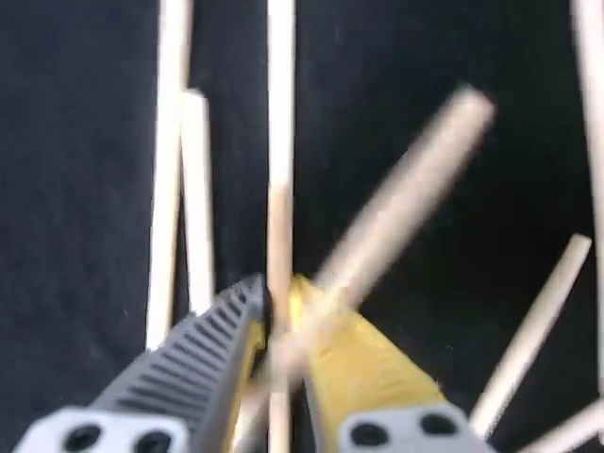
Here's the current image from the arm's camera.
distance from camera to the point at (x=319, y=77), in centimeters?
Around 9.0 centimetres.
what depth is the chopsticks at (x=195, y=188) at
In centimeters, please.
10.0 centimetres, roughly.
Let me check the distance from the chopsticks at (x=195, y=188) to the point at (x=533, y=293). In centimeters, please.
Estimated: 8.7 centimetres.
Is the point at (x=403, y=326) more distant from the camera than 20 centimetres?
No.
